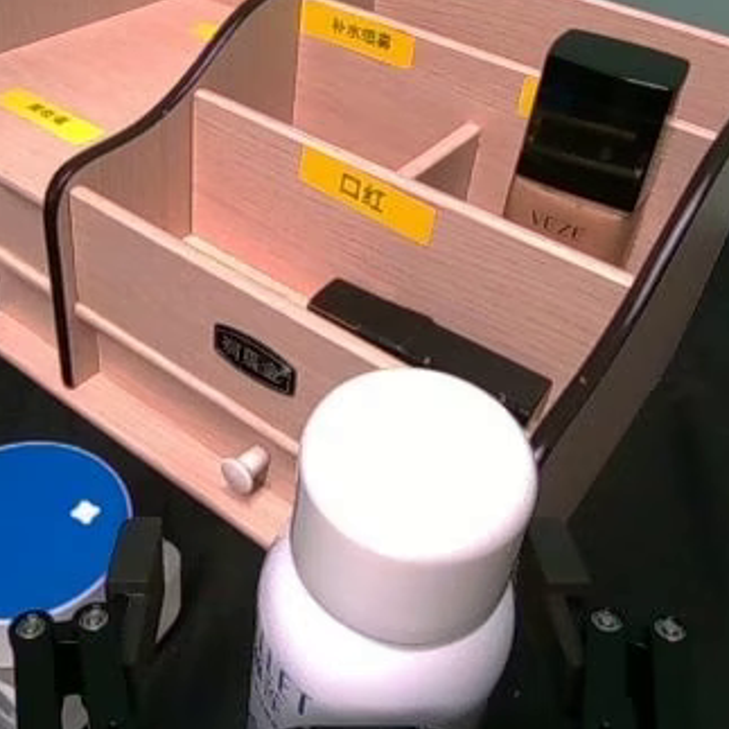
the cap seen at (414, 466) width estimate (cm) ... 3.2
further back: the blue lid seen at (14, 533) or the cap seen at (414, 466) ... blue lid
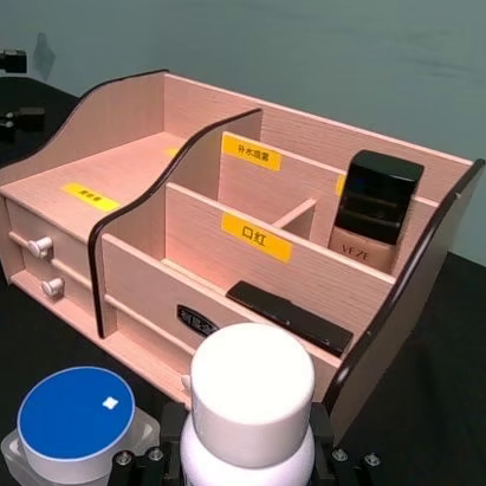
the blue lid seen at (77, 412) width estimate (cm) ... 5.3
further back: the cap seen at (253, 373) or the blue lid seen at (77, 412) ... blue lid
